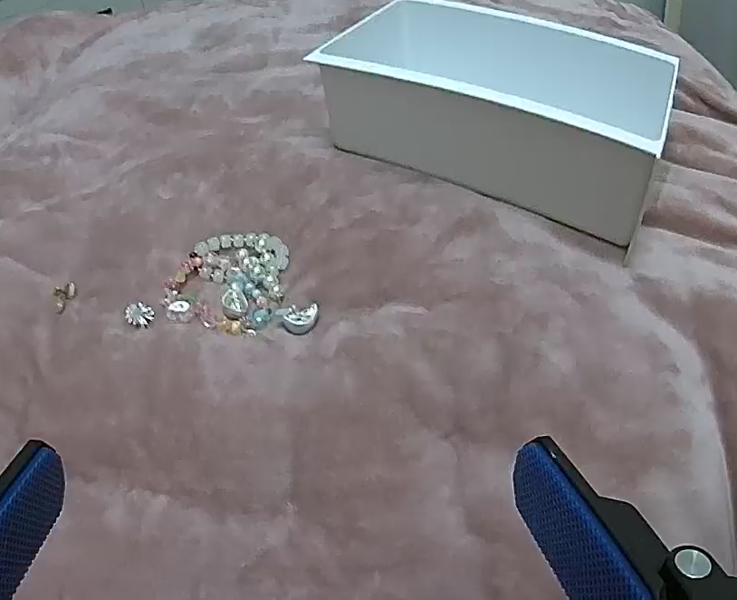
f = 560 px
How far is the point at x=404, y=37 from me, looking through this camera?
541 mm
Give the depth of the point at x=263, y=468 relative to the camera.
307 mm
what is distance of the white box at pixel x=495, y=118 to the camera
378 mm
For the point at x=516, y=137 and the point at x=631, y=576, which is farther from the camera?
the point at x=516, y=137
How far are the white box at pixel x=495, y=118 and the point at x=631, y=576 from each other?
355 mm
